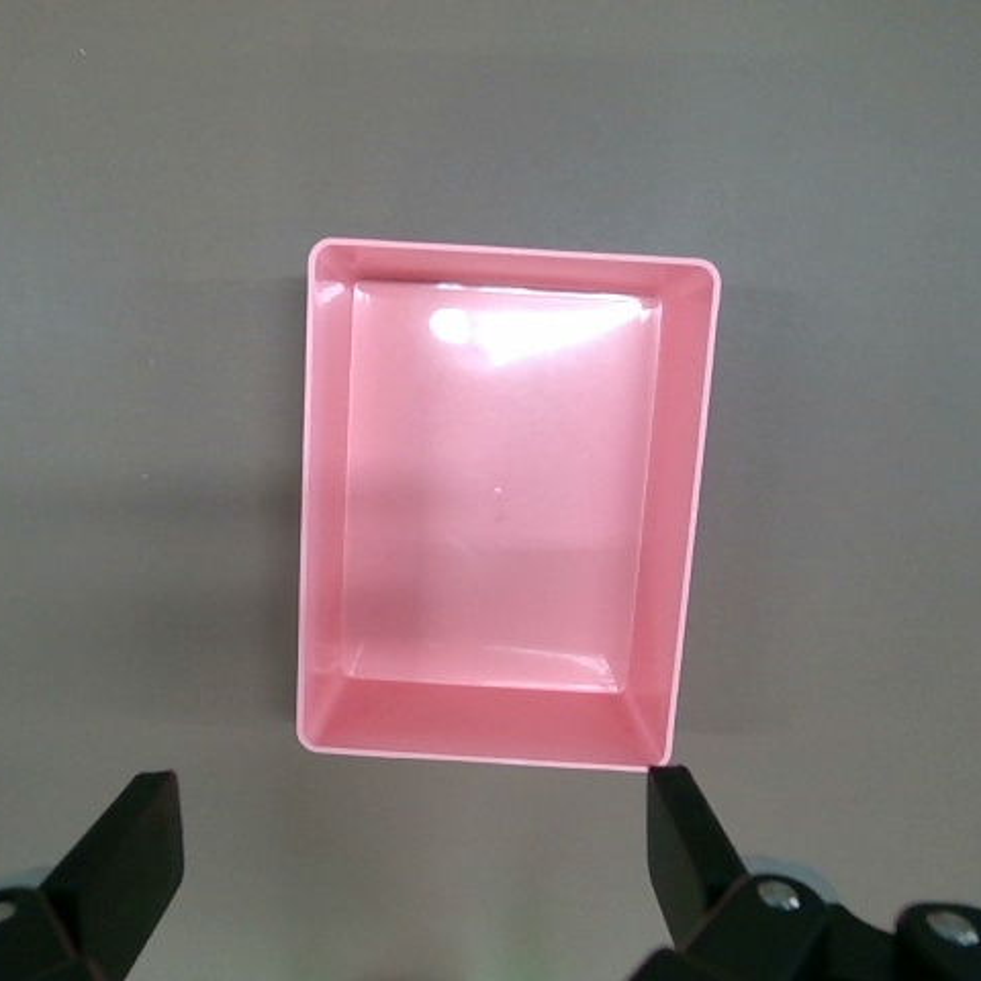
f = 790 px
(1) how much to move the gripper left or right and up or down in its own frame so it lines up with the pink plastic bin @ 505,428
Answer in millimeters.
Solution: The gripper should go 43 mm to the right and 59 mm up.
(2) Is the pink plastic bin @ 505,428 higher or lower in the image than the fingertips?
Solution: The pink plastic bin @ 505,428 is higher in the image.
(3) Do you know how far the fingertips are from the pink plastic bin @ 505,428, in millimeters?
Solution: 423 mm from the fingertips.
